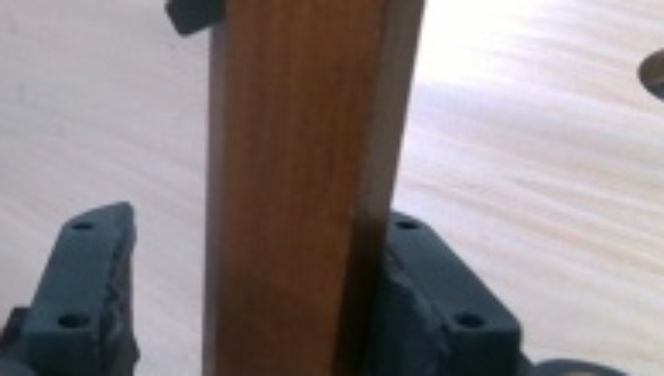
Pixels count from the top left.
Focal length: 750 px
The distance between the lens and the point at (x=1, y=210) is 12.8 cm.
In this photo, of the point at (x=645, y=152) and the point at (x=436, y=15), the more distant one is the point at (x=436, y=15).
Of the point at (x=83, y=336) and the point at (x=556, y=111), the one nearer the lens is the point at (x=83, y=336).
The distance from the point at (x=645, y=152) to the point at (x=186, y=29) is 25.3 cm.
